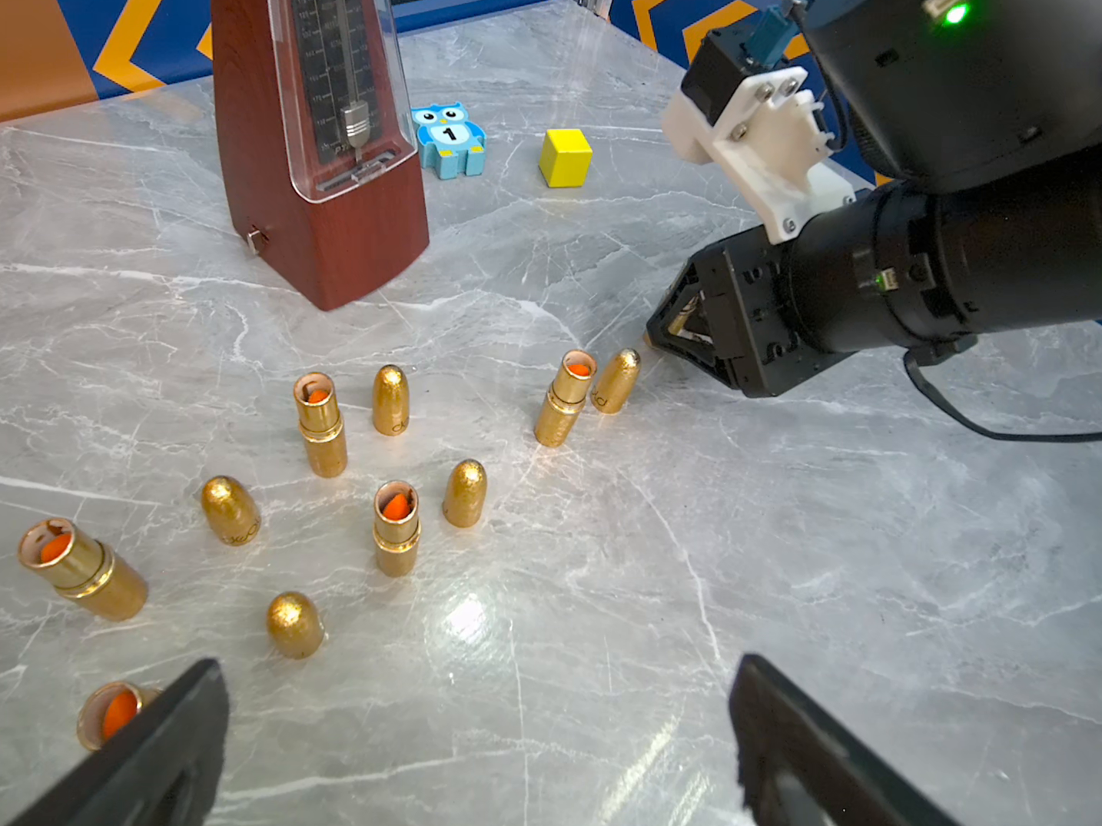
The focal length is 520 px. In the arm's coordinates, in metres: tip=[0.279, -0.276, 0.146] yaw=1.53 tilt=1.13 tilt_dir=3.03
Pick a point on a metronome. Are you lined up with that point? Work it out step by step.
Metronome: at (316, 142)
Where the gripper would land, going straight down: (433, 750)
Offset right in the picture ≈ -0.076 m
Offset up in the picture ≈ 0.230 m
Picture right, in the arm's axes = (cos(yaw), sin(yaw)) = (cos(1.53), sin(1.53)) = (0.041, 0.999)
Picture up, in the arm's axes = (-sin(yaw), cos(yaw)) = (-0.999, 0.041)
Move = offset right × picture right + offset up × picture up = -0.076 × (0.041, 0.999) + 0.230 × (-0.999, 0.041) = (-0.233, -0.066) m
Goal = tip + move = (0.279, -0.276) + (-0.233, -0.066) = (0.046, -0.342) m
Length of the move = √((-0.233)² + (-0.066)²) = 0.242 m
Lined up (within 0.02 m)? 0.242 ≥ 0.02, so no
